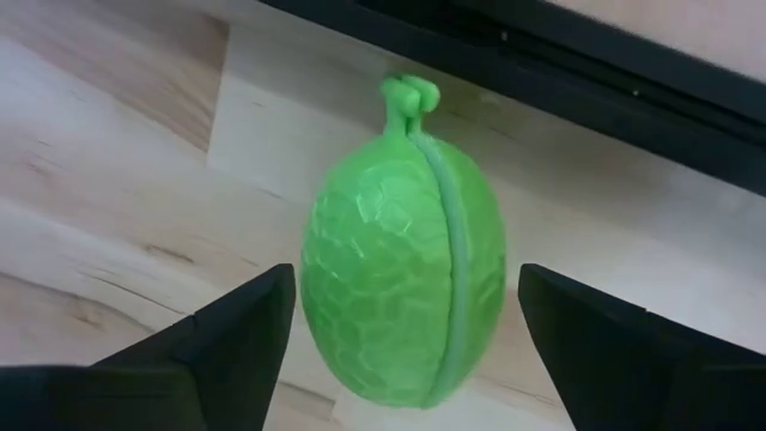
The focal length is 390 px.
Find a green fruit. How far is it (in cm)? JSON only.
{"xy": [406, 287], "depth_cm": 8.6}
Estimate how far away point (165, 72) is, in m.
0.116
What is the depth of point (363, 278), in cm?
8.7
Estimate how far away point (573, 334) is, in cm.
8.4
